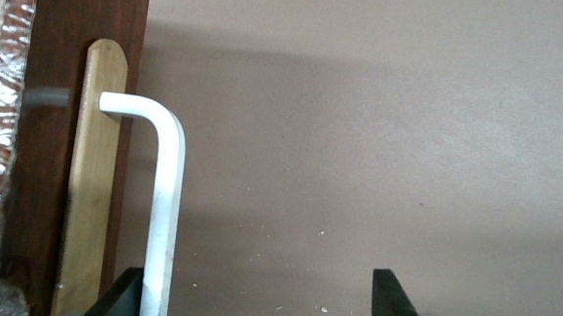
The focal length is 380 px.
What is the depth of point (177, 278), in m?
0.281
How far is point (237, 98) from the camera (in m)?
0.290
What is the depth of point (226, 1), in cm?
29.7
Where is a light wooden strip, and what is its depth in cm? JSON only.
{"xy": [90, 183], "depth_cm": 14.6}
